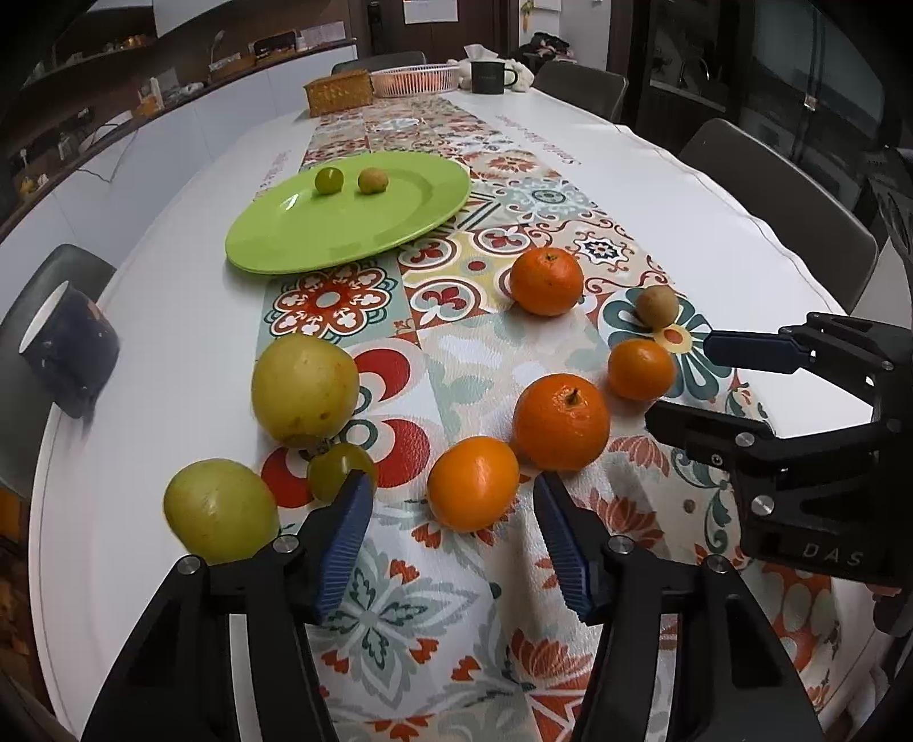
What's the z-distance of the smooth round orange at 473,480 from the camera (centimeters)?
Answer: Depth: 11.6 cm.
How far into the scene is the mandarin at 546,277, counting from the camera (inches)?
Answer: 6.6 in, roughly.
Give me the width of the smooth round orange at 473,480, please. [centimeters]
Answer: roughly 3.6 cm
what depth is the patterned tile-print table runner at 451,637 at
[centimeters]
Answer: 10.8 cm or so.
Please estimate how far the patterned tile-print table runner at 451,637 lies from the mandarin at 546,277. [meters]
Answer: 0.170 m
